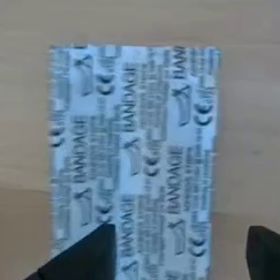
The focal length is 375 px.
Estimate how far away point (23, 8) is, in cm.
12.0
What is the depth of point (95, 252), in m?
0.084
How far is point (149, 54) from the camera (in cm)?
12.1
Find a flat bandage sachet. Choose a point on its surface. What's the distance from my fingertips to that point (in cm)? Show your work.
Where the fingertips would meet: at (186, 243), depth ≈ 10.9 cm
Flat bandage sachet: at (133, 175), depth ≈ 12.9 cm
Forward = object depth - fingertip depth = 12.9 - 10.9 = 2.0 cm
Right of the fingertips ≈ -1.6 cm
Down from the fingertips ≈ -2.0 cm
Straight-line distance = √(forward² + right² + down²) = √(2.0² + (-1.6)² + (-2.0)²) = 3.2 cm
